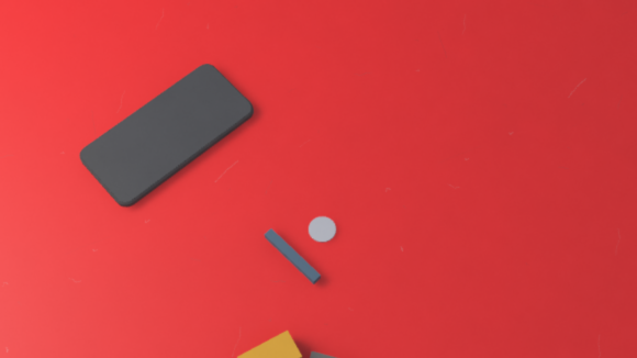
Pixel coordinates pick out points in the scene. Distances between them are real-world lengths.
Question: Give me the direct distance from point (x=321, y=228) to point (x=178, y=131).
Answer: 6.5 inches

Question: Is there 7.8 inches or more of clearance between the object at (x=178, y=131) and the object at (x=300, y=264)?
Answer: nope

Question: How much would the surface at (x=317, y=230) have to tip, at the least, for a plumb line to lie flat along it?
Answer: 90 deg

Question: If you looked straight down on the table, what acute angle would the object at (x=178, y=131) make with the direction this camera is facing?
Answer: 49 deg

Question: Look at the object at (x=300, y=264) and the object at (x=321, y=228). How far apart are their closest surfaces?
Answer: 0.8 inches

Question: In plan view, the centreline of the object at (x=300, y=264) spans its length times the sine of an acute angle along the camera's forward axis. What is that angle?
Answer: 46 deg

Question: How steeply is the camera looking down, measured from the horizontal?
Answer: 63 deg

